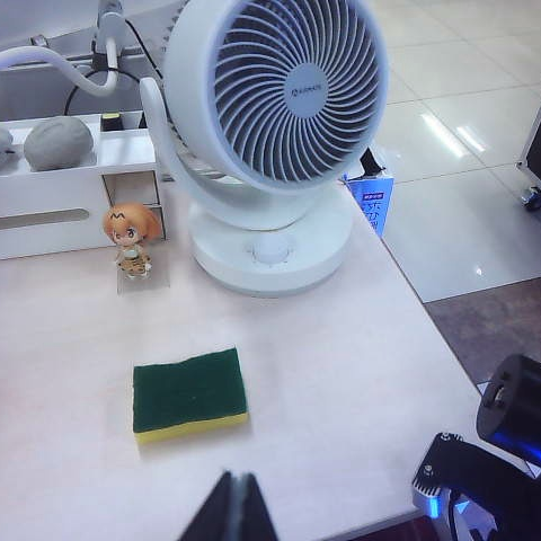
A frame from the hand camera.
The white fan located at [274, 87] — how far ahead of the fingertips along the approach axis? 0.401 meters
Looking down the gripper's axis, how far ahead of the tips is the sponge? 0.299 meters
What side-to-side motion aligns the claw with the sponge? 0.082 meters to the left
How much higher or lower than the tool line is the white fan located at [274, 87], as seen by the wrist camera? 0.004 meters up
